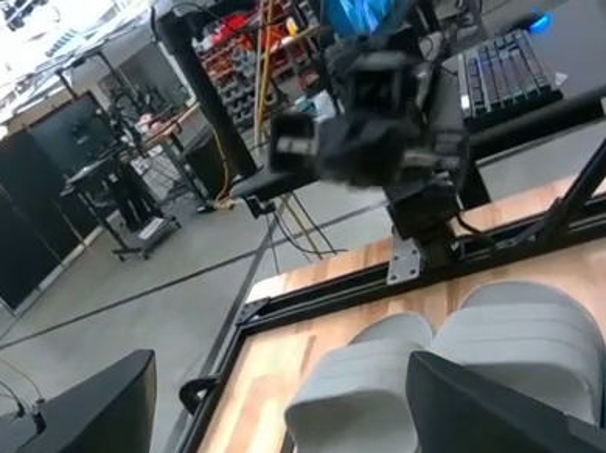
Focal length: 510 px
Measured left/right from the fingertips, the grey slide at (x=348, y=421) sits 6.9 centimetres right.
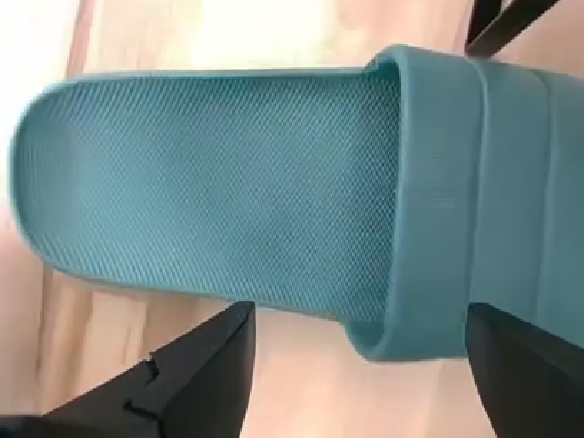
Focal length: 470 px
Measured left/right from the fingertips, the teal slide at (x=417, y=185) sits 1.8 centimetres right.
